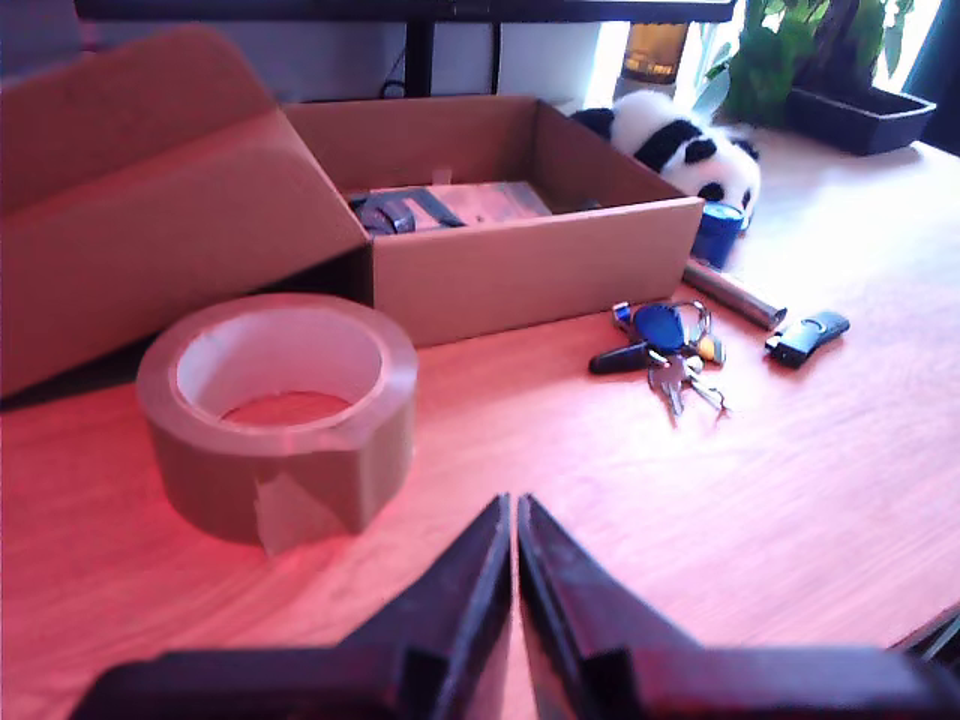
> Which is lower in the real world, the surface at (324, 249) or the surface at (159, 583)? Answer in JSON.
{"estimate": "surface at (159, 583)"}
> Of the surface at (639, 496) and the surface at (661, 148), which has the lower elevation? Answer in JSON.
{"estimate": "surface at (639, 496)"}
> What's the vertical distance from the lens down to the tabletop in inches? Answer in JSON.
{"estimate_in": 8.7}
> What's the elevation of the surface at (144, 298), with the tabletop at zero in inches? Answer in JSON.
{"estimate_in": 2.0}
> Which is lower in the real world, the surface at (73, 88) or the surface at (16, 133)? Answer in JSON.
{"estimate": "surface at (16, 133)"}
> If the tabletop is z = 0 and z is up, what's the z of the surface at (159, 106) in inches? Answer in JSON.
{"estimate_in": 2.7}
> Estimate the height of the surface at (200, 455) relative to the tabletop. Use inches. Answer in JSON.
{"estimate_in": 1.7}
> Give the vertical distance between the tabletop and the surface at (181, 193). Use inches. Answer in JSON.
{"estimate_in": 3.8}
